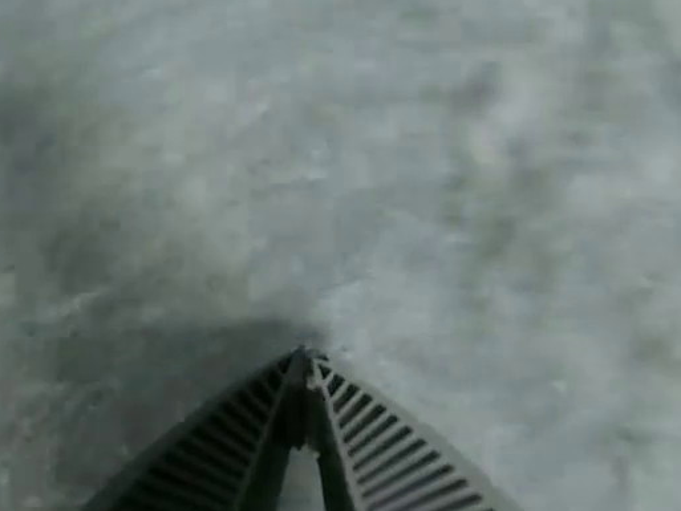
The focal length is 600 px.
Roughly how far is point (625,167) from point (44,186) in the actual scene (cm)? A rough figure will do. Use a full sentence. Measured point to point, point (625,167) and point (44,186) are 13 centimeters apart.
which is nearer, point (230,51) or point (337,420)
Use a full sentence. Comparing point (230,51) with point (337,420), the nearer to the camera is point (337,420).
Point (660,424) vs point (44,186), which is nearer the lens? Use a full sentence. Checking point (660,424) against point (44,186), the one with less depth is point (660,424).
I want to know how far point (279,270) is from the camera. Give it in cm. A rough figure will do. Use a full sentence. The z-distance from the camera to point (279,270) is 14 centimeters.
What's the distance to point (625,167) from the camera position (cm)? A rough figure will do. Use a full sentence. From the viewpoint of this photo, point (625,167) is 13 centimeters away.
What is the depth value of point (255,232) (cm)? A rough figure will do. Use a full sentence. In this image, the depth of point (255,232) is roughly 14 centimeters.
